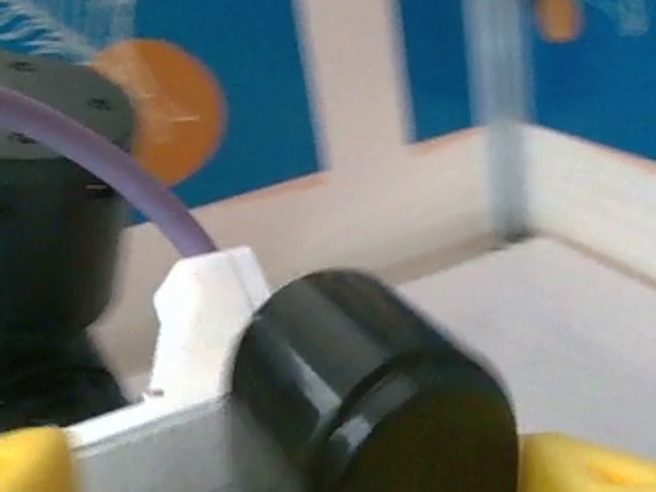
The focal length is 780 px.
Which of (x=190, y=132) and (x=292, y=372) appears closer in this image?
(x=292, y=372)

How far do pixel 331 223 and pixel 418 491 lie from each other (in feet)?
2.717

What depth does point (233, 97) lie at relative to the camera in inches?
31.76

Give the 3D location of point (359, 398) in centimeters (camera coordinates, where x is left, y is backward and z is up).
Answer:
(-0.3, -7.8, -1.5)

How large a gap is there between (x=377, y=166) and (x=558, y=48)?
23.8 centimetres

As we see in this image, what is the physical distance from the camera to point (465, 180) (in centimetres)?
96.8

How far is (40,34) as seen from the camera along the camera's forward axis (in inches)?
27.84

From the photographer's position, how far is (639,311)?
0.764 metres

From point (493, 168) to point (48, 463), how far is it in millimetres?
924

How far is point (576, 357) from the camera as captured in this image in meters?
0.712

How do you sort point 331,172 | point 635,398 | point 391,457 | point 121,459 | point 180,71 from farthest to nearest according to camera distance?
1. point 331,172
2. point 180,71
3. point 635,398
4. point 121,459
5. point 391,457

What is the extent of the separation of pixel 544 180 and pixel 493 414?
0.890 meters

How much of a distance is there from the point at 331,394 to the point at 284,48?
0.769 meters

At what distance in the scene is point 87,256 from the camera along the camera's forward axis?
7.46 inches

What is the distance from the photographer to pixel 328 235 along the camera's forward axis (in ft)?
2.990

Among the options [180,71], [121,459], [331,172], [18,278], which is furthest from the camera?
[331,172]

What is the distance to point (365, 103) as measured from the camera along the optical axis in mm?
874

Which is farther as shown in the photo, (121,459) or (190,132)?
(190,132)

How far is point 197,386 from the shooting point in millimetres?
126

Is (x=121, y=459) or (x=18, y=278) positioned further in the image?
(x=18, y=278)

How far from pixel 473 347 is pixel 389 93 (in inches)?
12.14

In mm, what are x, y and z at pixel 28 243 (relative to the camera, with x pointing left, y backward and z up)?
(70, -177, 1)

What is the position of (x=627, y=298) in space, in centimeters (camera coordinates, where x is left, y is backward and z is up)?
(-29.6, -78.9, -5.1)
